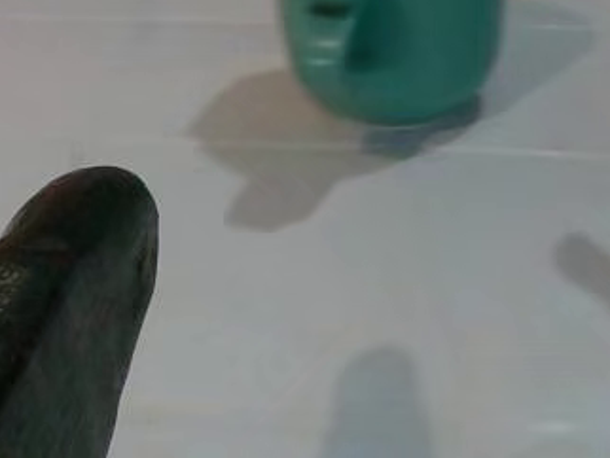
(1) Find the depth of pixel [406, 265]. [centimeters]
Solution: About 20.8 centimeters.
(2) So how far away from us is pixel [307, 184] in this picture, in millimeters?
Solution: I'd estimate 240 millimeters.
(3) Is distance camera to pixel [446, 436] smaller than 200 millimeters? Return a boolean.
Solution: True
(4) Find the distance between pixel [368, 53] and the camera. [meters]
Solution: I'd say 0.232 meters.
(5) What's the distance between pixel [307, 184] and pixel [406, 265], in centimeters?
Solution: Looks like 4.8 centimeters.
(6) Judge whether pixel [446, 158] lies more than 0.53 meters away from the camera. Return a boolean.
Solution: False
